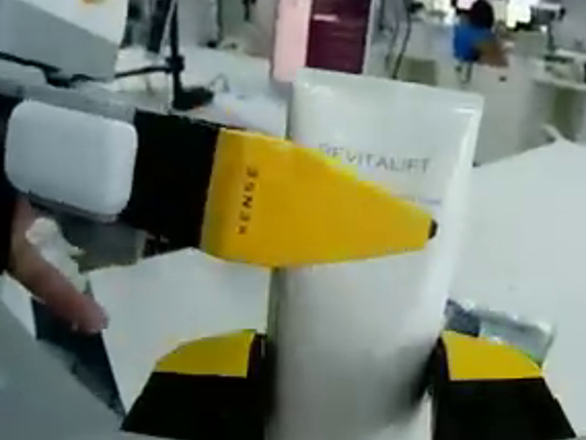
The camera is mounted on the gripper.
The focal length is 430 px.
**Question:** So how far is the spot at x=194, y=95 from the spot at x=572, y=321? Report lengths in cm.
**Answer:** 76.2cm

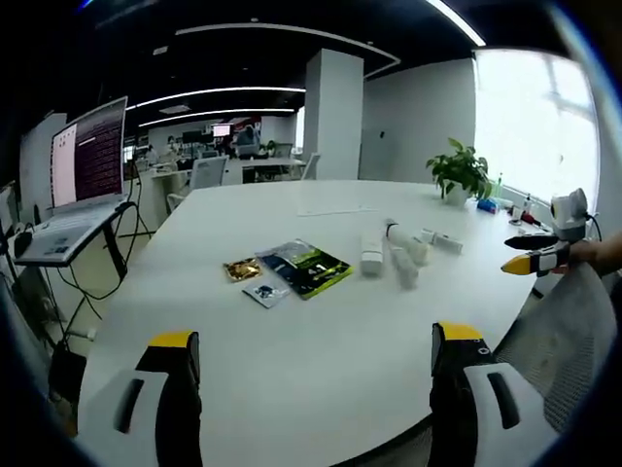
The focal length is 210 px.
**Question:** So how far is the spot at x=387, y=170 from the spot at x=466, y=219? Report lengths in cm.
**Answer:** 293.8cm

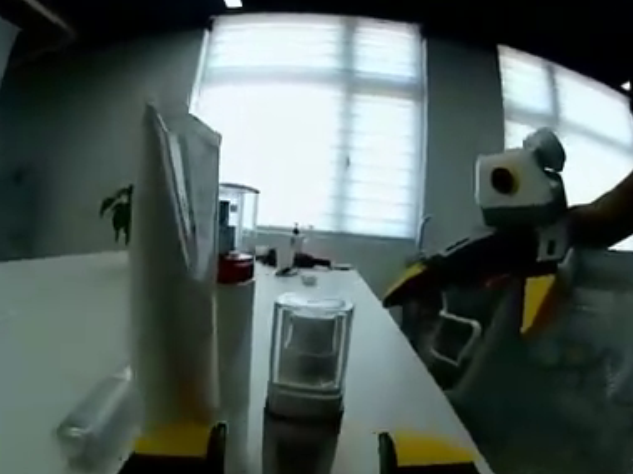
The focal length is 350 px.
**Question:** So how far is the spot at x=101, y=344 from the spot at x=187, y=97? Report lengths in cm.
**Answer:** 255.7cm

